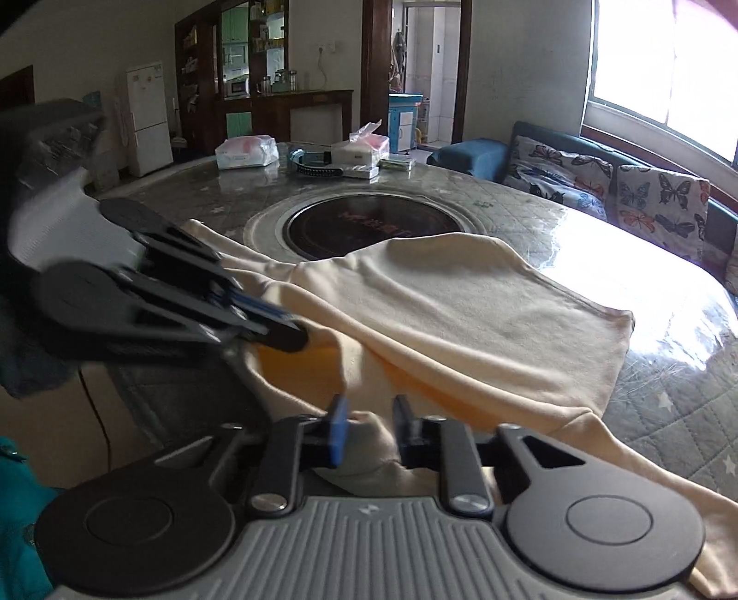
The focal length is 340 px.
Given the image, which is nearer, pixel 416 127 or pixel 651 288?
pixel 651 288

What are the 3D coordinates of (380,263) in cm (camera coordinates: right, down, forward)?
(0.8, -5.7, 32.8)

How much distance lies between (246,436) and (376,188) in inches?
20.62

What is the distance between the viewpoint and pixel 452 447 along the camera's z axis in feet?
0.25

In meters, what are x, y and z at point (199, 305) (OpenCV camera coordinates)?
(-0.077, -0.007, 0.139)

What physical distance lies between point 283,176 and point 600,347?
0.59 meters

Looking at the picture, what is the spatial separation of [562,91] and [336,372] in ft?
7.13

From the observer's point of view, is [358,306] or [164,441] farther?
[358,306]

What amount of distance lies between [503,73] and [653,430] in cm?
219.0

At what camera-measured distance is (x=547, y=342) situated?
0.26 meters

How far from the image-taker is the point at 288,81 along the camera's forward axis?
2.19 meters

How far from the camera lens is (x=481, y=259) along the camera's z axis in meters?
0.33

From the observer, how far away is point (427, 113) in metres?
3.65

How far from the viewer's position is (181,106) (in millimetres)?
3271

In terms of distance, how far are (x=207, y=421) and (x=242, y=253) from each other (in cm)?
21.4

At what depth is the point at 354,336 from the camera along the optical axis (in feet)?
0.72

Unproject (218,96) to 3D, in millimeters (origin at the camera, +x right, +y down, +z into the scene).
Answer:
(-1849, -2711, 3125)

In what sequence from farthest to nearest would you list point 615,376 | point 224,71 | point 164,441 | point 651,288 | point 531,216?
point 224,71 → point 531,216 → point 651,288 → point 615,376 → point 164,441

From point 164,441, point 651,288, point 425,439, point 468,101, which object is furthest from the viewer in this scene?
point 468,101

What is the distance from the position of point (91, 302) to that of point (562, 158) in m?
2.01

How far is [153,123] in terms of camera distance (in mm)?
2797

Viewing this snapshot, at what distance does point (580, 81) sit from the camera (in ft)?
4.32
